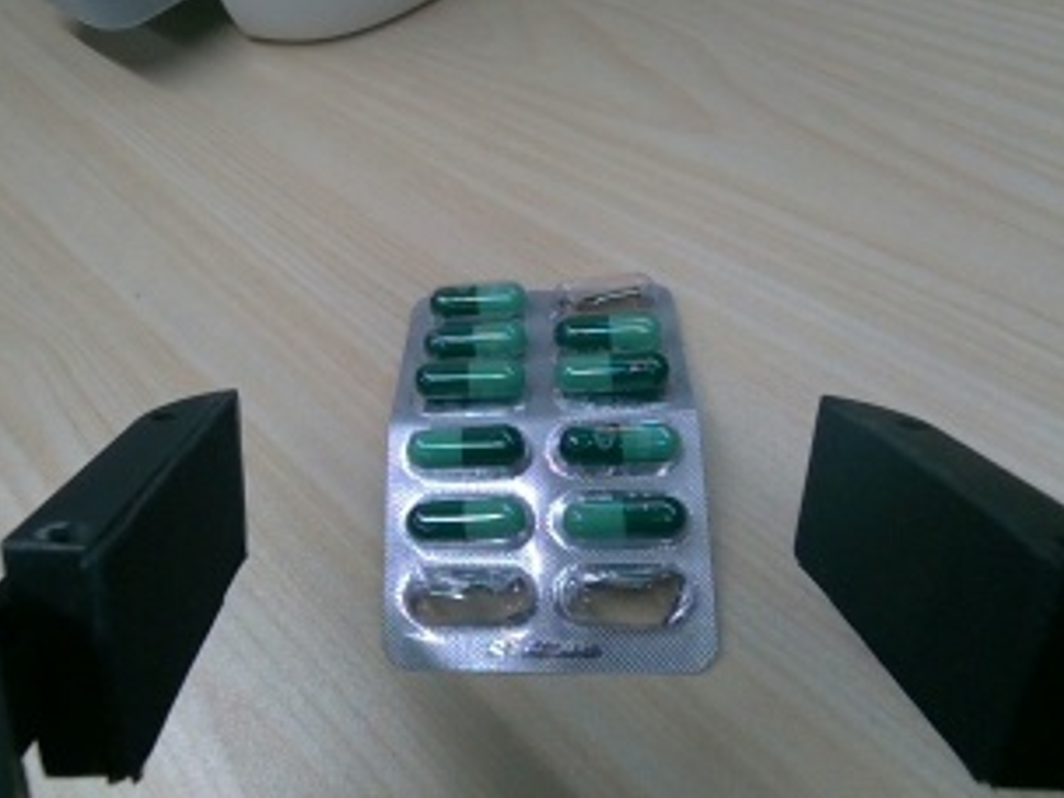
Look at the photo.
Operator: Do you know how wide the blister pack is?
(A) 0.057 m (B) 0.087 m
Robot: (A)
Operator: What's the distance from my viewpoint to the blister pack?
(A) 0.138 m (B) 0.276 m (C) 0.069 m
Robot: (A)
